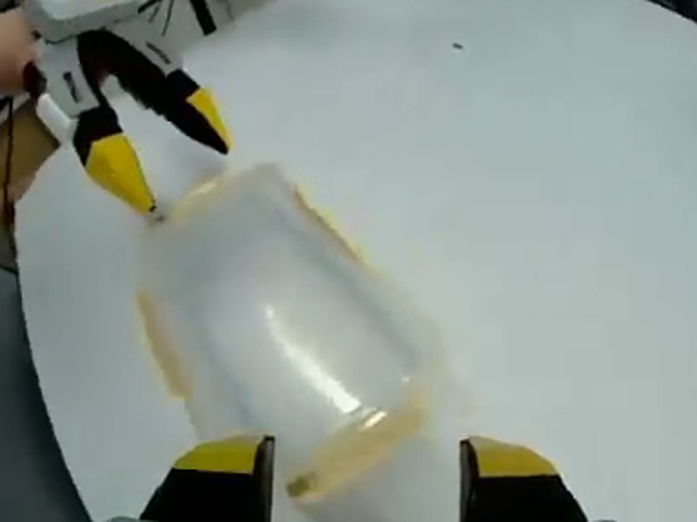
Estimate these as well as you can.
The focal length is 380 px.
If I'm looking through this camera, how far away is the spot at x=434, y=303?
Answer:
238 millimetres
Where along the depth axis is the spot at x=569, y=370, counting from the camera?
Answer:
194 millimetres
Distance of the spot at x=638, y=470 from the lens?
Answer:
148 millimetres
